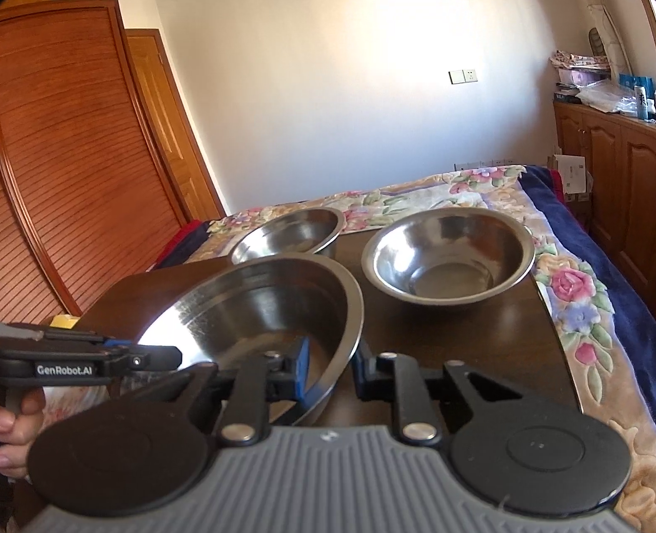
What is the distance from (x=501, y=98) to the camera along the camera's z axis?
149.6 centimetres

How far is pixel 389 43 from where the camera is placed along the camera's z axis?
1514mm

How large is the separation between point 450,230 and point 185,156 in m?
2.309

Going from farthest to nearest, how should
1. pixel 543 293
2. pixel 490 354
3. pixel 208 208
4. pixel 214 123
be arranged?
pixel 208 208 → pixel 214 123 → pixel 543 293 → pixel 490 354

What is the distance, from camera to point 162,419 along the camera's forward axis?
0.181ft

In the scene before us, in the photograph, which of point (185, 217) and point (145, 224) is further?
point (185, 217)

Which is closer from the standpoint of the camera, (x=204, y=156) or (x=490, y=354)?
(x=490, y=354)

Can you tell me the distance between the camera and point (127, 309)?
1.329ft

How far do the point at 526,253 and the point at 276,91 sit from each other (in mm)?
2101

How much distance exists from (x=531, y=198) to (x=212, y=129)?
217.7 cm

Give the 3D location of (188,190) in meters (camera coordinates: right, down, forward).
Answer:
(-1.039, -0.566, 2.094)

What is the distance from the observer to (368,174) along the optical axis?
2021mm

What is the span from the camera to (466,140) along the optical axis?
171.8 centimetres

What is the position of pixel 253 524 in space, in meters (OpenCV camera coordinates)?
(-0.012, 0.041, 0.035)

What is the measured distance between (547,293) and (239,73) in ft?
7.260

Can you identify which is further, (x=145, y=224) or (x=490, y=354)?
(x=145, y=224)

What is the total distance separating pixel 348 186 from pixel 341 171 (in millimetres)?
114

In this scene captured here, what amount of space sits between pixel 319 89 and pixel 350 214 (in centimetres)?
115.4

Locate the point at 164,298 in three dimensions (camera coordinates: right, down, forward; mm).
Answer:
(-228, 45, 388)

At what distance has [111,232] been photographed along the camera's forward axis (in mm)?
974

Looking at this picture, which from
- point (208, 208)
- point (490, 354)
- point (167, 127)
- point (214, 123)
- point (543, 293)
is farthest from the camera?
point (208, 208)

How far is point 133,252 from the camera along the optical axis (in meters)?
1.071

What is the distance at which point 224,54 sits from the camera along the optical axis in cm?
174.9
